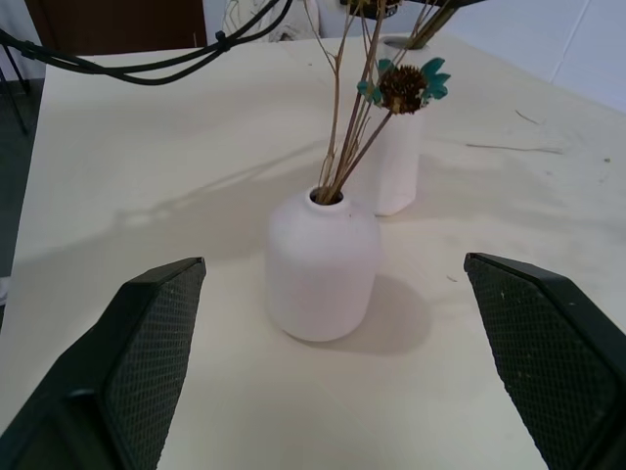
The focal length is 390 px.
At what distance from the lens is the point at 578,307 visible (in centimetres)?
6.8

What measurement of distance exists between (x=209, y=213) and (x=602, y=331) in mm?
325

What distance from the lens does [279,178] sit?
1.322 ft

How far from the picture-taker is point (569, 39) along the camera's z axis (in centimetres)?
62.9

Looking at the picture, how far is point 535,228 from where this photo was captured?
0.36 meters

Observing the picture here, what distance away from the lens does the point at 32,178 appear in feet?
1.25

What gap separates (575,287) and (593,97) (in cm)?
72.5

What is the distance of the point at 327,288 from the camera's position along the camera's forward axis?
21.8 cm

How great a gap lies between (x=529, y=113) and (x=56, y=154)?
2.072 ft

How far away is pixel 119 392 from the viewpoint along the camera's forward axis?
5.9 centimetres

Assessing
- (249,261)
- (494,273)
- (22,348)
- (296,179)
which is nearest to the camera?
(494,273)

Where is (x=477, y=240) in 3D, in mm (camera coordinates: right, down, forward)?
(154, 5, 346)

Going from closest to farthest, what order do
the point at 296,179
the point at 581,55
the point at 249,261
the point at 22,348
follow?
the point at 22,348 → the point at 249,261 → the point at 296,179 → the point at 581,55

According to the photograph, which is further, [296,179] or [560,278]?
[296,179]

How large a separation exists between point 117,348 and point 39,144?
0.47 m

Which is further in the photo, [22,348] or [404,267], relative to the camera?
[404,267]

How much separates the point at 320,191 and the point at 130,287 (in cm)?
15.8

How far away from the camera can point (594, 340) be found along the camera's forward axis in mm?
61

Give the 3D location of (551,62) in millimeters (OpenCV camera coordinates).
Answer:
(426, -302, 663)

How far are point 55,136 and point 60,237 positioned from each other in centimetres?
18.8

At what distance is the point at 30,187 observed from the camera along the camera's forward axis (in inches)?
14.51

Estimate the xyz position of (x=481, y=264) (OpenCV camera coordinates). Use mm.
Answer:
(44, 7, 95)

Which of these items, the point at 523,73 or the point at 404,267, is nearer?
the point at 404,267
